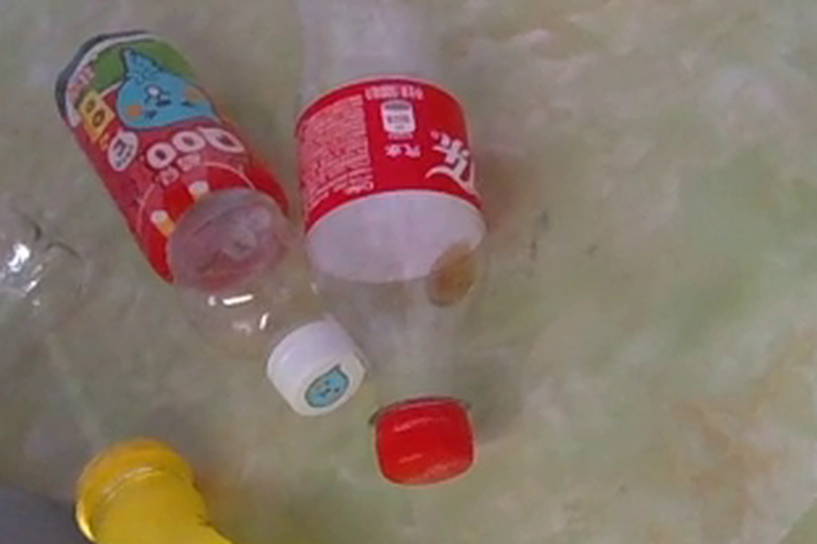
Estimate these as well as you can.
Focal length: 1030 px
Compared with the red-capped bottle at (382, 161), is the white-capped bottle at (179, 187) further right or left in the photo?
left

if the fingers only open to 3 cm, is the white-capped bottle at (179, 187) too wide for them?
yes

